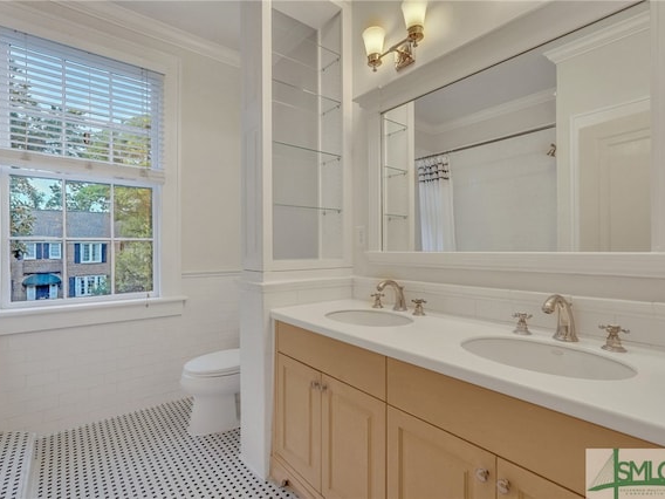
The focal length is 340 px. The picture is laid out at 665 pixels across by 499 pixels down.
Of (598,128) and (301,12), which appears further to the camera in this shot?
(301,12)

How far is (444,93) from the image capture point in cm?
157

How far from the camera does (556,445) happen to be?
707mm

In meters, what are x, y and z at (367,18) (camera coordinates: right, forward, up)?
(0.19, 1.87, 1.27)

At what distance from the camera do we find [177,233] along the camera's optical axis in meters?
2.50

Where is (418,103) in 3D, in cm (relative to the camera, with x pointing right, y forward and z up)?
(42, 167, 71)

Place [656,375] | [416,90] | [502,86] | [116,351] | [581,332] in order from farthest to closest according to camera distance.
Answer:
[116,351] → [416,90] → [502,86] → [581,332] → [656,375]

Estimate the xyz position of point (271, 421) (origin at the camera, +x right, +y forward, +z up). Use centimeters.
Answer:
(-30, 165, -83)

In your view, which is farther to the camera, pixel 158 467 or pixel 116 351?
pixel 116 351

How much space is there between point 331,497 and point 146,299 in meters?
1.79

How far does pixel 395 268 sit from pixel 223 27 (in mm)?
2149

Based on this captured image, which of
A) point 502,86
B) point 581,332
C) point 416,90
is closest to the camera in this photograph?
point 581,332

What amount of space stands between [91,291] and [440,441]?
232 cm

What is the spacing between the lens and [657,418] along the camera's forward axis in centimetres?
60

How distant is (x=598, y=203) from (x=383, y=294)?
97cm

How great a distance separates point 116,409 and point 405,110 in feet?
8.41

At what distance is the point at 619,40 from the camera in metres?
1.07

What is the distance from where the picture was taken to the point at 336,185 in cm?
201

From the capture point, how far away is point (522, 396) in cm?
74

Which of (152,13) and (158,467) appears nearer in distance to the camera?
(158,467)

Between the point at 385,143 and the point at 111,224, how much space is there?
1.91 m

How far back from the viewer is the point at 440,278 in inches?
61.6

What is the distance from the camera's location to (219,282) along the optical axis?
8.93 ft
